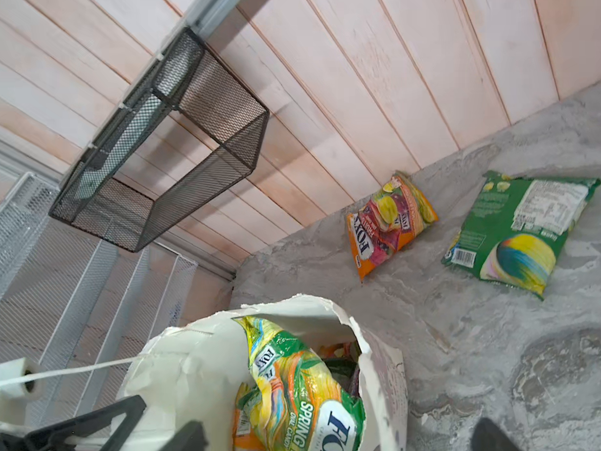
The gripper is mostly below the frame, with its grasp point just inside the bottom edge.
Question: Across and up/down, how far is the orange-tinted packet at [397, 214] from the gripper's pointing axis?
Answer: right 101 mm, then down 99 mm

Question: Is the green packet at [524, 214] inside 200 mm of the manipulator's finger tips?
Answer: no

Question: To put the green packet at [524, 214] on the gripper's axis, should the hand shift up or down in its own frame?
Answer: down

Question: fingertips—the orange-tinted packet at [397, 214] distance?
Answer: 450 mm

